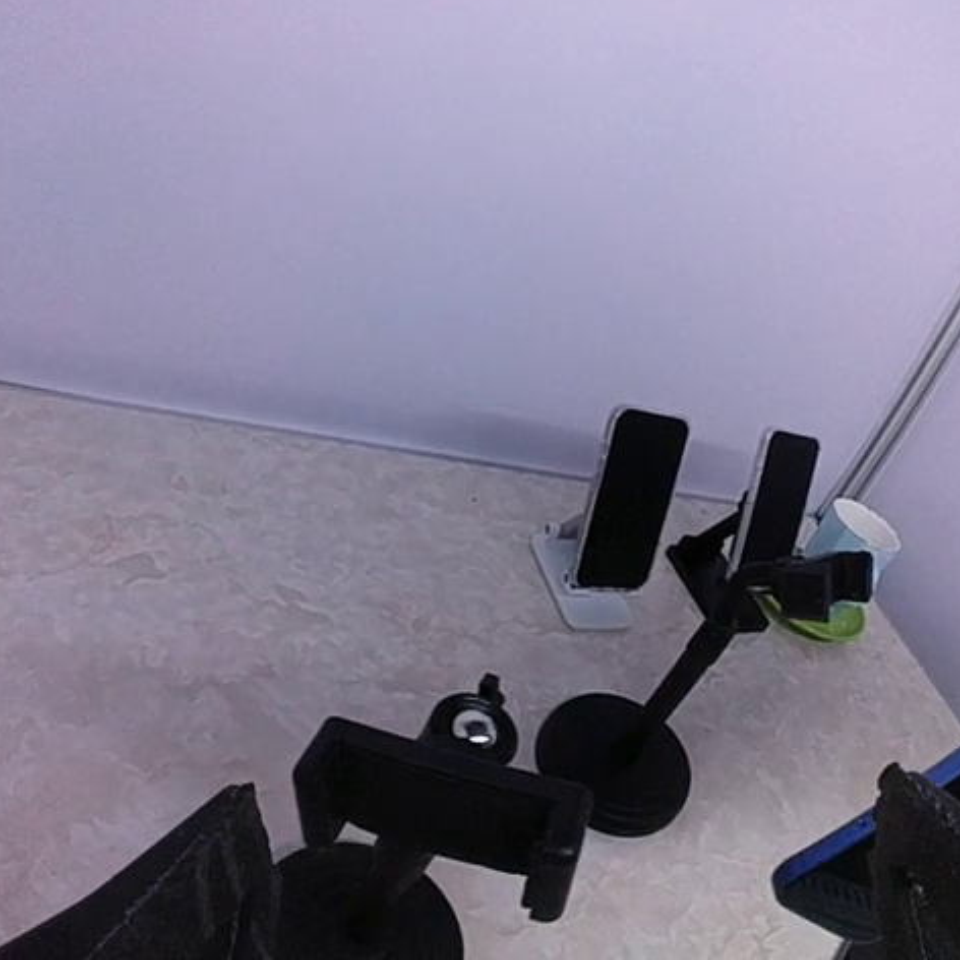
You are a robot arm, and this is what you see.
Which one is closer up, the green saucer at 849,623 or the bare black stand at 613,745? The bare black stand.
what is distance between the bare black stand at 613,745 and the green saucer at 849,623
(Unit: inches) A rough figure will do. 15 inches.
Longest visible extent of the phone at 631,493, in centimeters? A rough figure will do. 14 centimeters.
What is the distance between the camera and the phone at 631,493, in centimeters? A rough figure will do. 56 centimeters.
